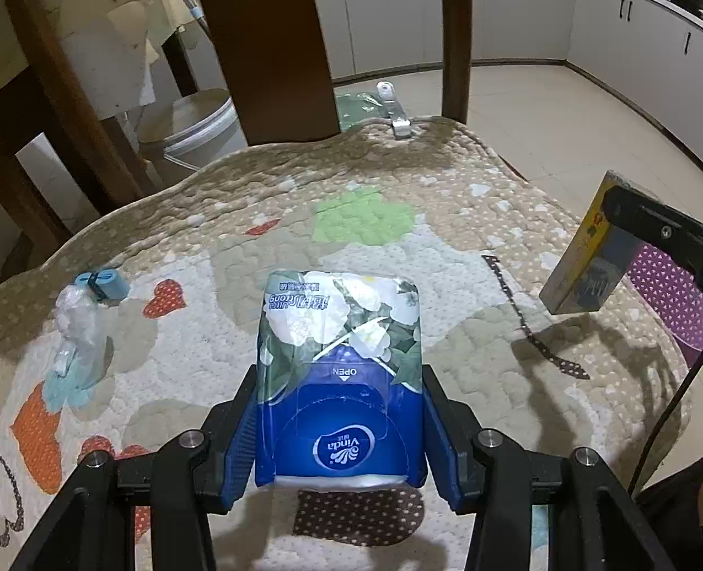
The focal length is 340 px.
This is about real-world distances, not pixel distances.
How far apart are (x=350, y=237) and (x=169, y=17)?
0.78 metres

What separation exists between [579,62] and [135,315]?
8.330ft

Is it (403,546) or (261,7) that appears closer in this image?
(403,546)

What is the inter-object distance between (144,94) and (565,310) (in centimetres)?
39.2

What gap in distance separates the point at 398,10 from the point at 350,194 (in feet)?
4.76

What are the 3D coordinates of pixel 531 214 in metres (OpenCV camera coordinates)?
(0.159, -0.063, 0.265)

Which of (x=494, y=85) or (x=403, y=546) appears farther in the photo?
(x=494, y=85)

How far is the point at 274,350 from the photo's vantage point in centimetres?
10.1

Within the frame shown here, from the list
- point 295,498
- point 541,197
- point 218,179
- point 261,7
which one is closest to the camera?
point 295,498

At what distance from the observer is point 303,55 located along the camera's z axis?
0.24 m

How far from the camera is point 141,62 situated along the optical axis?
0.759 ft

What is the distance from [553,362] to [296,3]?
1.110ft

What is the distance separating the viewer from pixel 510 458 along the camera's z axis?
67 mm

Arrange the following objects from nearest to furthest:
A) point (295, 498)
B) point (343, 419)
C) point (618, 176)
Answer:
point (343, 419)
point (618, 176)
point (295, 498)

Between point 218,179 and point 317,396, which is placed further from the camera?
point 218,179

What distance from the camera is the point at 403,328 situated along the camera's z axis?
10.8 centimetres

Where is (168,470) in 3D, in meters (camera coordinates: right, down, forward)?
(-0.041, 0.042, 0.060)

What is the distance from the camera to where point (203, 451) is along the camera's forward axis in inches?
2.71

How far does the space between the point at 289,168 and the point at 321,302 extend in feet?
0.82

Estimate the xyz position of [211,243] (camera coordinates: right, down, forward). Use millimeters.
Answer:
(-131, -40, 298)

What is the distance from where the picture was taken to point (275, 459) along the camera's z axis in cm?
8.8

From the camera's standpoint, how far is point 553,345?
201mm

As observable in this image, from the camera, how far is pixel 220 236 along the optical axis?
0.991ft
